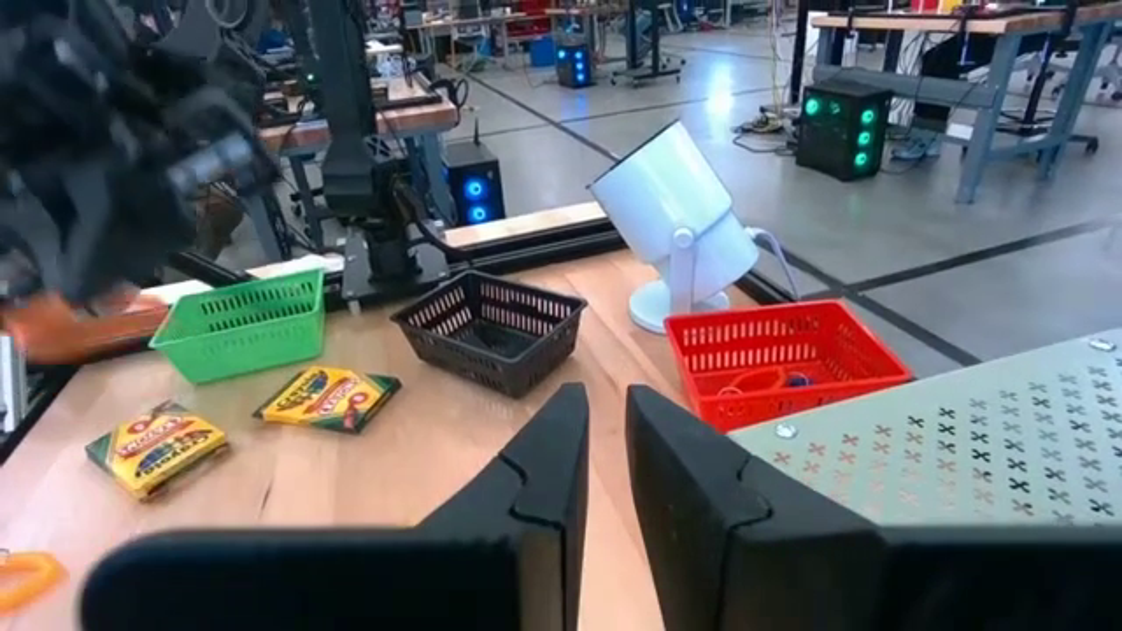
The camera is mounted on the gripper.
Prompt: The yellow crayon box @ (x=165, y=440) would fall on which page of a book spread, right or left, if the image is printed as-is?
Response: Left

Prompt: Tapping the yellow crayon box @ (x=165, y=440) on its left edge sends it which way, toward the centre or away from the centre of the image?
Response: Toward the centre

